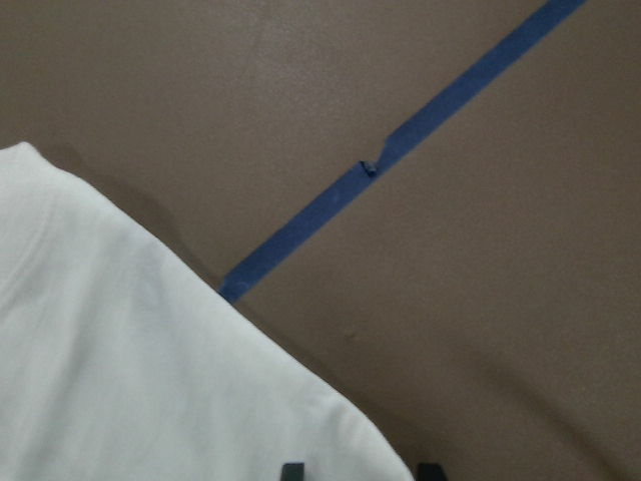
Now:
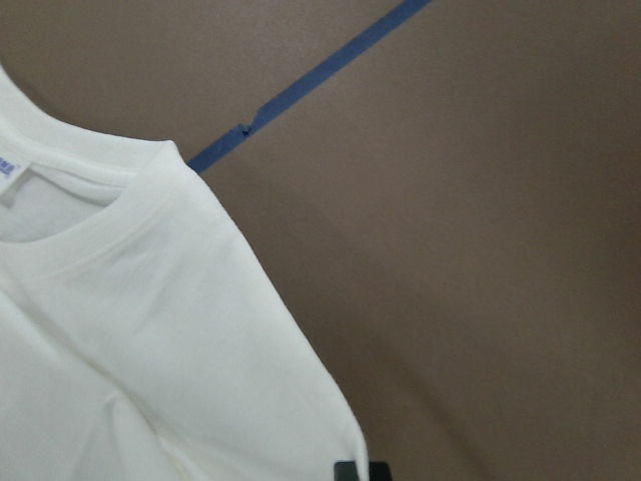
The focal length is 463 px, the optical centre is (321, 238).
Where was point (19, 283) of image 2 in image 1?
[53, 420]
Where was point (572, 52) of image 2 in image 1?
out of view
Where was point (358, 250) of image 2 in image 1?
[567, 343]
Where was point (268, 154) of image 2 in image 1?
[410, 203]
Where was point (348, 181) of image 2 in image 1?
[535, 239]
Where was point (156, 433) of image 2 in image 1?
out of view
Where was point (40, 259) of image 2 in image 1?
[83, 381]
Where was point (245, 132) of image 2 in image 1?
[372, 173]
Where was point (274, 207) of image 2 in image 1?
[429, 283]
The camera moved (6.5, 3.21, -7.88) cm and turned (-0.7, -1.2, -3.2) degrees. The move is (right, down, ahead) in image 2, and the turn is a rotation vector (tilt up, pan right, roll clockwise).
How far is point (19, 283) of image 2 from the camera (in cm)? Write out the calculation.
Same point in image 1: (53, 420)
Lens distortion: small
Without the rotation = (53, 420) rotated by (0.7, 1.2, 3.2) degrees = (58, 397)
Shift in y = 397 - 283 = 114 px
Pixels from centre = 397 - 238 = 159 px
Depth = (focal length * move down - pixels from centre * move ahead) / shift = (463 * 3.21 - 159 * (-7.88)) / 114 = (1486.23 - (-1252.92)) / 114 = 2739.15 / 114 = 24.0 cm
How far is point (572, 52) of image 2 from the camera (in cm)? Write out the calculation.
Same point in image 1: out of view, so can't triangulate
Estimated depth ≈ 24.3 cm
